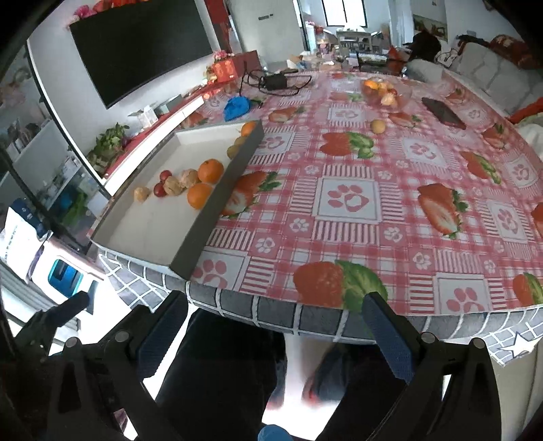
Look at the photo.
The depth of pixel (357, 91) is 434 millimeters.
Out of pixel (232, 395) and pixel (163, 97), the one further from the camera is pixel (163, 97).
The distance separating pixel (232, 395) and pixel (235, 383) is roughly 17 millimeters.
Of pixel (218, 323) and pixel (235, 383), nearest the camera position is pixel (235, 383).
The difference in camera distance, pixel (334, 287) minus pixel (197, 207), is -75 millimeters.
